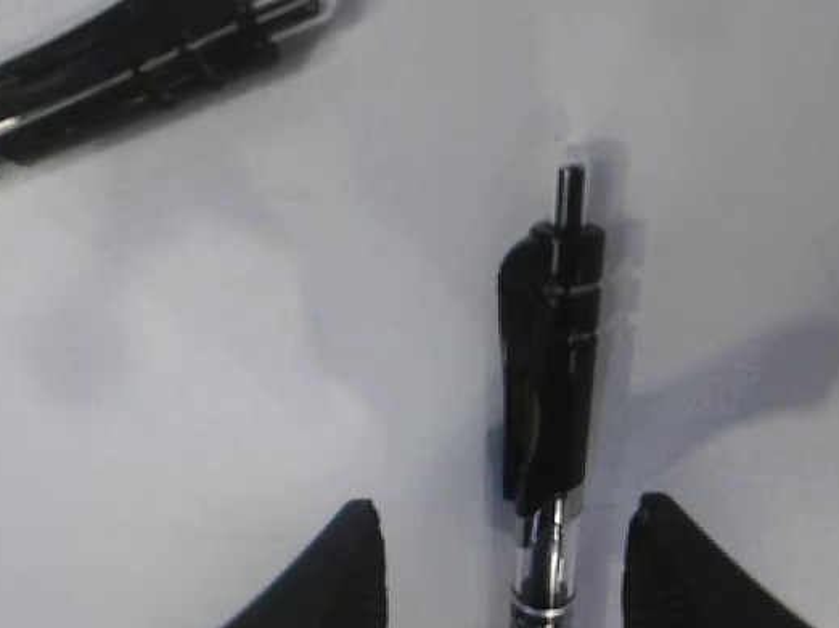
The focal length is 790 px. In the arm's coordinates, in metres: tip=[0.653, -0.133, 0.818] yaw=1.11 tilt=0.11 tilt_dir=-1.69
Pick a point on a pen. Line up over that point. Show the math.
Pen: pixel (552, 273)
Spot straight below the gripper: (503, 479)
Gap right in the image ≈ 0.006 m
Gap up in the image ≈ 0.037 m
Image right, in the arm's axes = (cos(yaw), sin(yaw)) = (cos(1.11), sin(1.11)) = (0.445, 0.896)
Image up, in the arm's axes = (-sin(yaw), cos(yaw)) = (-0.896, 0.445)
Move = gap right * image right + gap up * image up = 0.006 * (0.445, 0.896) + 0.037 * (-0.896, 0.445) = (-0.030, 0.022) m
Goal = tip + move = (0.653, -0.133) + (-0.030, 0.022) = (0.623, -0.111) m
Distance to move = sqrt((-0.030)^2 + 0.022^2) = 0.037 m
Lined up before moving (within 0.02 m)? 0.037 >= 0.02, so no
